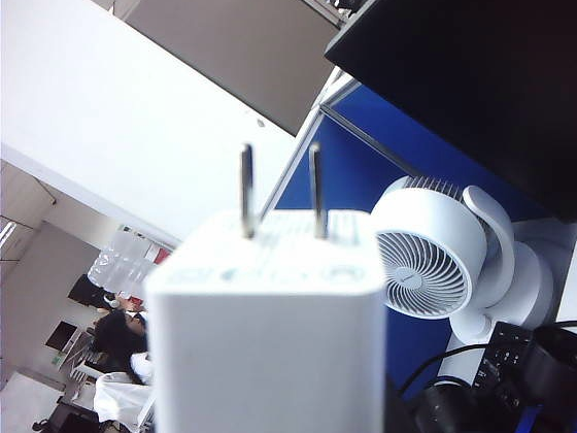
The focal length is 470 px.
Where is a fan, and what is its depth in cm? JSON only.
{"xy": [456, 266], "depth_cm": 67.8}
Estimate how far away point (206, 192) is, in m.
1.872
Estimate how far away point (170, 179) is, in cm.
182.4
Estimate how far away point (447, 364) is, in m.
0.829
